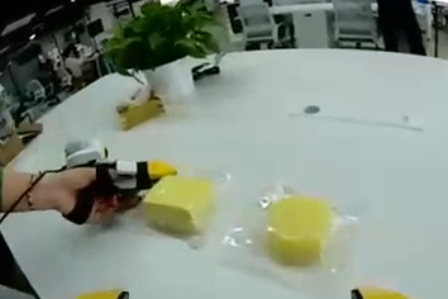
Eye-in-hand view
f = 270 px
Question: If the plant is pushed straight away from the yellow block seen at column 298, row 232, which way does the plant slide in the image, right or left?
Answer: left

Question: Measuring in pixels up from the bottom edge of the photo, is the yellow block seen at column 298, row 232 at a greater height than the plant?
Answer: no

Question: Of the statements the plant is nearer or the yellow block seen at column 298, row 232 is nearer, regarding closeness to the lens, which one holds?
Answer: the yellow block is nearer

Question: Putting the plant into the spot the yellow block seen at column 298, row 232 currently occupies means moving it which way in the image, right or left?
Answer: right

Question: Is this statement false or true: the plant is smaller than the yellow block seen at column 298, row 232 in real life?
Answer: false

Question: Suppose the length of the yellow block seen at column 298, row 232 minus the length of the plant came out below zero. Must something have gone wrong?
Answer: no

